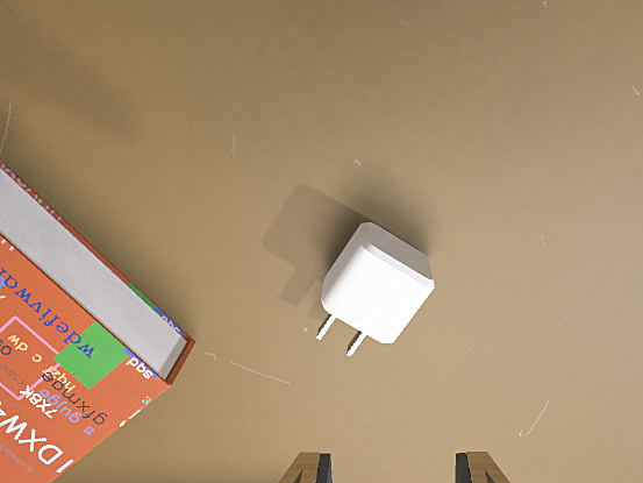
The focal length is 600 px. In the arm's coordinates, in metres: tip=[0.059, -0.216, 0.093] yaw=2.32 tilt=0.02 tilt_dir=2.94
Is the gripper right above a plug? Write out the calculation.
Plug: at (376, 285)
Going straight down, the gripper lands at: (387, 312)
Error right in the image ≈ -0.003 m
Error up in the image ≈ 0.010 m
Image right, in the arm's axes = (cos(yaw), sin(yaw)) = (cos(2.32), sin(2.32)) = (-0.681, 0.732)
Image up, in the arm's axes = (-sin(yaw), cos(yaw)) = (-0.732, -0.681)
Move = error right × image right + error up × image up = -0.003 × (-0.681, 0.732) + 0.010 × (-0.732, -0.681) = (-0.005, -0.009) m
Target = tip + move = (0.059, -0.216) + (-0.005, -0.009) = (0.054, -0.225) m
Length of the move = √((-0.005)² + (-0.009)²) = 0.010 m
Lined up (within 0.02 m)? 0.010 < 0.02, so yes
